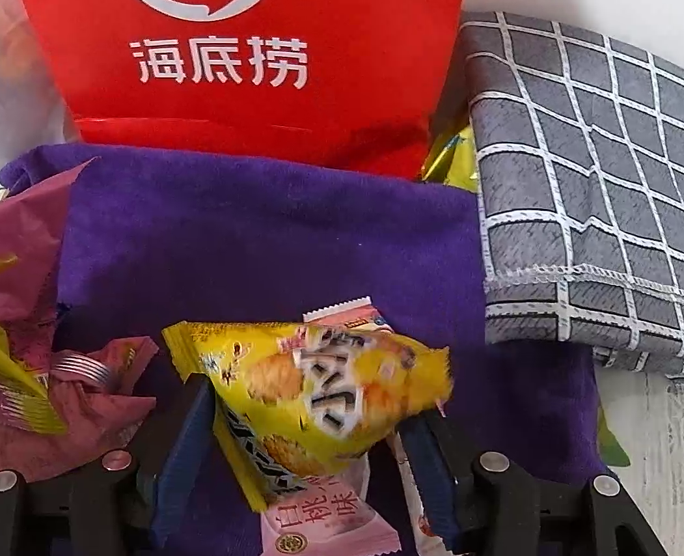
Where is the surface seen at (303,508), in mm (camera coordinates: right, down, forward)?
(-13, 85, 130)

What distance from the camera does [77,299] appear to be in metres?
0.186

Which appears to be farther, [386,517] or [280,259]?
[280,259]

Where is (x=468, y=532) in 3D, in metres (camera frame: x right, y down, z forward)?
(0.026, 0.049, 0.064)

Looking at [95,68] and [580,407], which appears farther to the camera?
[95,68]

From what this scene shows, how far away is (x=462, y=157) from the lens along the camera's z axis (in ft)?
0.699

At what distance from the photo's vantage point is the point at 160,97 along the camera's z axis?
7.41 inches

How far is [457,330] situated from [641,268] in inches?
4.05

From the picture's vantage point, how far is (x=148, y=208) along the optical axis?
0.216 m

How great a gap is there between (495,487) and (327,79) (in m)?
0.173

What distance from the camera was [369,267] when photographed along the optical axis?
0.676ft

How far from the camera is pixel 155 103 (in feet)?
0.630

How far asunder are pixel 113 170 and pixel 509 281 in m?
0.225

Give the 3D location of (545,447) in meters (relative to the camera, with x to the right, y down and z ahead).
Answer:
(0.086, 0.069, 0.141)

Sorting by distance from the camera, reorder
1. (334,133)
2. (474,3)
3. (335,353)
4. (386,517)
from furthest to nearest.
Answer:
1. (474,3)
2. (334,133)
3. (386,517)
4. (335,353)

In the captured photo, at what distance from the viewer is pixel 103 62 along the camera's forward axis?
167mm

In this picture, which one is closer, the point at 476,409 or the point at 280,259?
the point at 476,409

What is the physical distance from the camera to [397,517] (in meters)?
0.134

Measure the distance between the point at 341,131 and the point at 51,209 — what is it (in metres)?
0.143

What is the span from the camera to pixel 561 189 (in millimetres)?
172

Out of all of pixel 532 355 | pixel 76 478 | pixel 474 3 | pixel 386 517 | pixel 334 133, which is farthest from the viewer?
pixel 474 3

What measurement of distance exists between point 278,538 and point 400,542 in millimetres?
47

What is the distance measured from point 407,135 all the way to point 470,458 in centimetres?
16.4
